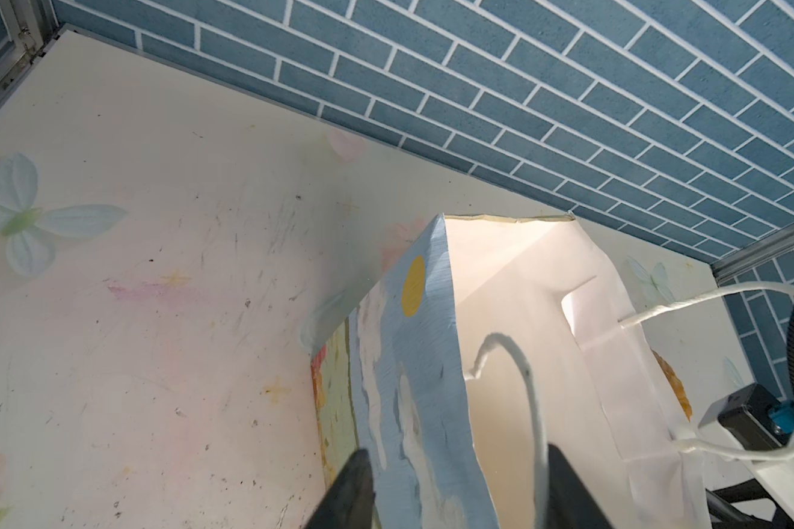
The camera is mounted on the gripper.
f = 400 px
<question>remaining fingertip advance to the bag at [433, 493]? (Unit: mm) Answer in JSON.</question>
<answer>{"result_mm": 37}</answer>
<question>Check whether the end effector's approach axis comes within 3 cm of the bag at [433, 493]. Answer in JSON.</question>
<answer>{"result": false}</answer>
